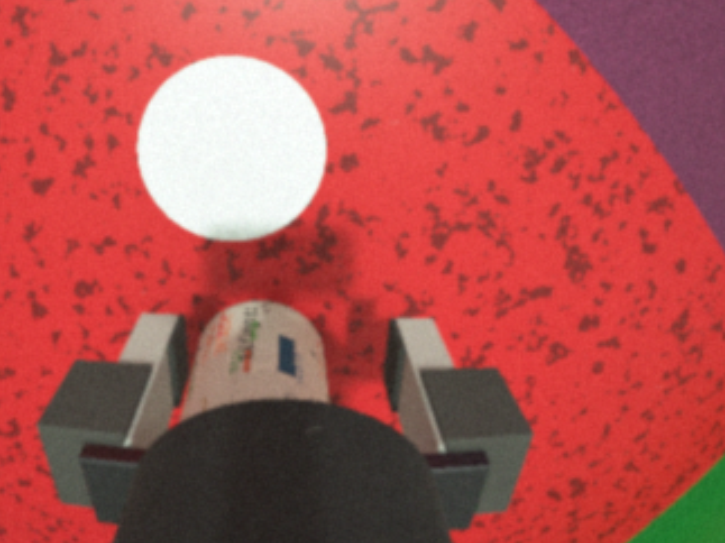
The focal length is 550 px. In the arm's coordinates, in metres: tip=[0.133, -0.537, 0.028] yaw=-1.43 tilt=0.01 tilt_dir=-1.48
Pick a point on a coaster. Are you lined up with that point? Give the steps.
Coaster: at (232, 149)
Where the gripper would land: (285, 236)
Offset right in the picture ≈ -0.025 m
Offset up in the picture ≈ 0.043 m
Picture right, in the arm's axes = (cos(yaw), sin(yaw)) = (cos(-1.43), sin(-1.43)) = (0.140, -0.990)
Picture up, in the arm's axes = (-sin(yaw), cos(yaw)) = (0.990, 0.140)
Move = offset right · picture right + offset up · picture up = -0.025 · (0.140, -0.990) + 0.043 · (0.990, 0.140) = (0.039, 0.031) m
Target = tip + move = (0.133, -0.537) + (0.039, 0.031) = (0.172, -0.506) m
Length of the move = √(0.039² + 0.031²) = 0.050 m
Lined up (within 0.02 m)? 0.050 ≥ 0.02, so no
